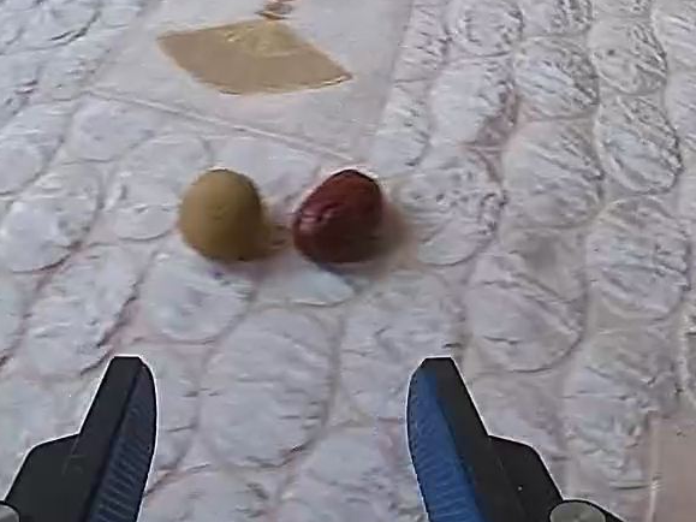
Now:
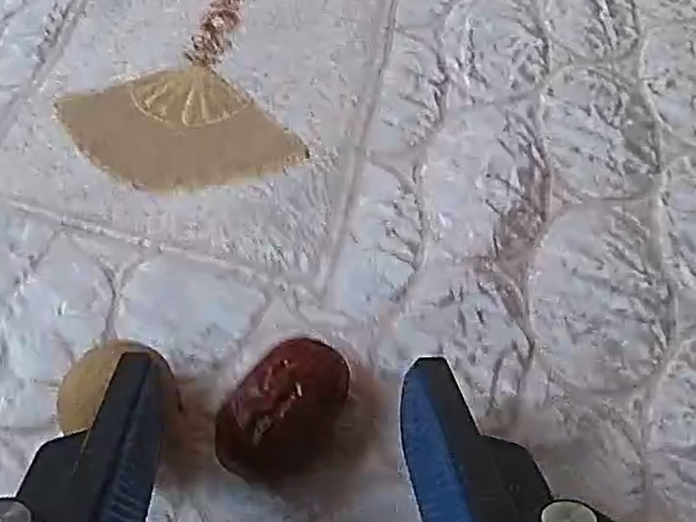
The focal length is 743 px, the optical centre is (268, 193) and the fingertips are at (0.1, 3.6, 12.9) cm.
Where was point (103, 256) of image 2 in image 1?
[203, 133]
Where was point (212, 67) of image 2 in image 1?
[279, 21]
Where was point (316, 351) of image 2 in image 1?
[358, 180]
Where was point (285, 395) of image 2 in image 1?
[344, 197]
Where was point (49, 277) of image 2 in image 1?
[162, 143]
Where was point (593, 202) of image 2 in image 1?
[549, 118]
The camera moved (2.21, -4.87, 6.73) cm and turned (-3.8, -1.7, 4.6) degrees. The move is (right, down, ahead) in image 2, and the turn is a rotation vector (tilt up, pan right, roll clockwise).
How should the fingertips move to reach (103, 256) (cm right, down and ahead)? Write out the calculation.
Match in image 1: (203, 133)
Lens distortion: small
With the camera's turn undone = (203, 133) rotated by (3.8, 1.7, -4.6) degrees = (218, 88)
Shift in y = 88 - 256 = -168 px
Pixels from centre = 88 - 193 = -105 px
Depth = (focal length · move down - pixels from centre · move ahead) / shift = (743 · (-4.87) - (-105) · 6.73) / (-168) = (-3618.41 - (-706.65)) / (-168) = -2911.76 / (-168) = 17.3 cm
Right of the camera = (x - centre x) · depth / focal length = (103 - 268) · 17.3 / 743 = -3.8 cm
Down from the camera = (y - centre y) · depth / focal length = (256 - 193) · 17.3 / 743 = 1.5 cm
From the fingertips = (right, down, depth) - fingertips = (-3.8, 1.5, 17.3) - (0.1, 3.6, 12.9) = (-3.9, -2.1, 4.4) cm
Is that point where the fingertips would close? no
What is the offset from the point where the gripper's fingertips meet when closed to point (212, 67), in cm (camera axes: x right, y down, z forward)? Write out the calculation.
Match in image 1: (279, 21)
Lens distortion: small
With the camera's turn undone = (279, 21) rotated by (3.8, 1.7, -4.6) degrees = (285, -33)
Shift in y = -33 - 67 = -100 px
Pixels from centre = -33 - 193 = -226 px
Depth = (focal length · move down - pixels from centre · move ahead) / shift = (743 · (-4.87) - (-226) · 6.73) / (-100) = (-3618.41 - (-1520.98)) / (-100) = -2097.43 / (-100) = 21.0 cm
Right of the camera = (x - centre x) · depth / focal length = (212 - 268) · 21.0 / 743 = -1.6 cm
Down from the camera = (y - centre y) · depth / focal length = (67 - 193) · 21.0 / 743 = -3.6 cm
From the fingertips = (right, down, depth) - fingertips = (-1.6, -3.6, 21.0) - (0.1, 3.6, 12.9) = (-1.7, -7.2, 8.1) cm
Is that point where the fingertips would close? no
